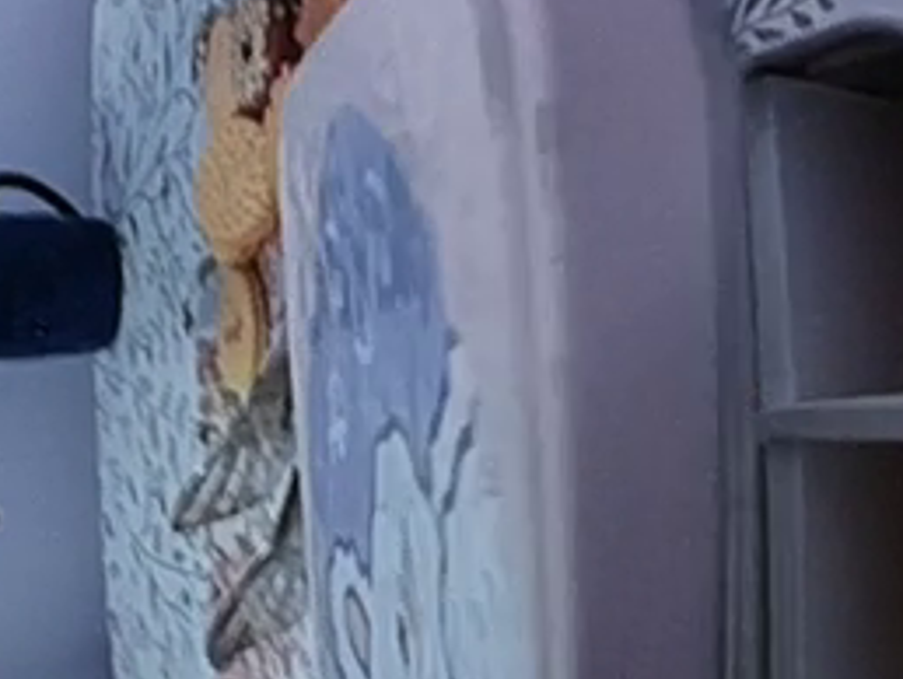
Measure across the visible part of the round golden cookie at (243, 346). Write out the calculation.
Real span ≈ 4.7 cm
Opposite edges: (243, 271), (243, 393)
Span in pixels = 393 - 271 = 122 px
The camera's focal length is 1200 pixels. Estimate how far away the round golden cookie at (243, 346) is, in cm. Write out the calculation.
Distance = focal length × real span / span in pixels = 1200 × 4.7 / 122 = 46.2 cm
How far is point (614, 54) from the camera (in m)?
0.083
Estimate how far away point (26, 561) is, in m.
0.798
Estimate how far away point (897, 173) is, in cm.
15.2
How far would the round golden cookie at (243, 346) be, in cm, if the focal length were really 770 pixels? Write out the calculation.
Distance = focal length × real span / span in pixels = 770 × 4.7 / 122 = 29.7 cm
